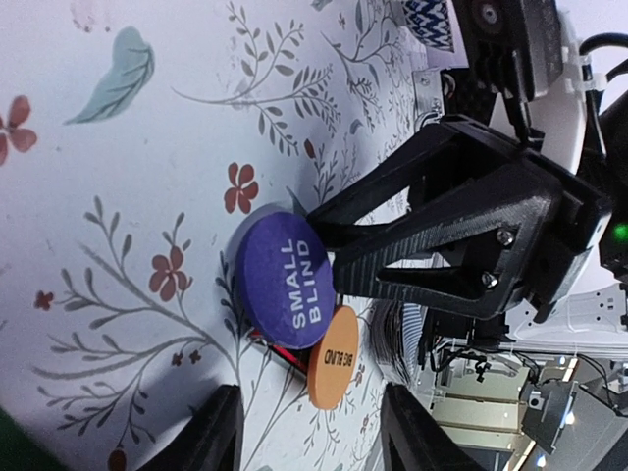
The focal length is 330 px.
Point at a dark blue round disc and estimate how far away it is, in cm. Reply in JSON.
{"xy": [282, 264], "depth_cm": 10.8}
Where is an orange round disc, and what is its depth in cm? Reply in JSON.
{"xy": [335, 353], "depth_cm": 13.5}
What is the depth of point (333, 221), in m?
0.130
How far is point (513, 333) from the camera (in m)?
0.433
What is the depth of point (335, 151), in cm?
16.2
